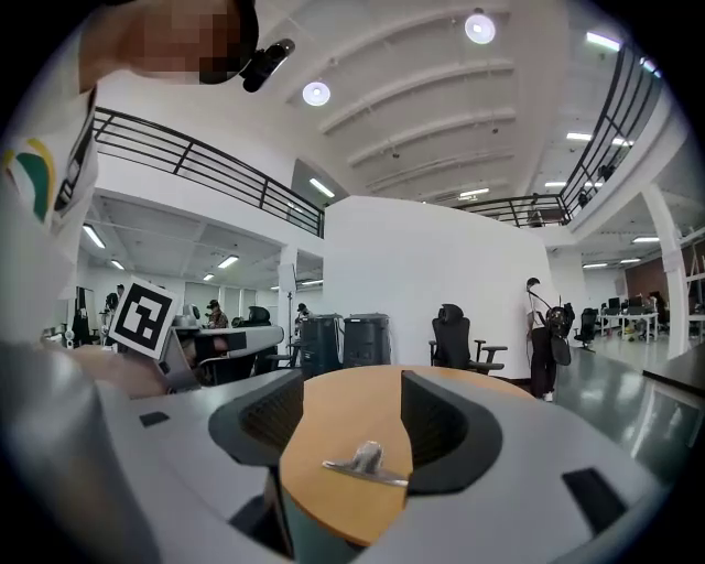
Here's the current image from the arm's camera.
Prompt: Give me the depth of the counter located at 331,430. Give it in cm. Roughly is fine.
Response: About 41 cm.

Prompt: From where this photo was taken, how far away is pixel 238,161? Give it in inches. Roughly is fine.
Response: Estimated at 88 in.

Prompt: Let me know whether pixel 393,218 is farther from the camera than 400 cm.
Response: no

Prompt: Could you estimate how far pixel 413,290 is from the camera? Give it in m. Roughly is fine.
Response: 2.54 m.

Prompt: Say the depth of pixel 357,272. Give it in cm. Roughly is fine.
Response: The camera is 311 cm from pixel 357,272.

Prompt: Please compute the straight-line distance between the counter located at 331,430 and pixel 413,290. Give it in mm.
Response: Around 2410 mm.

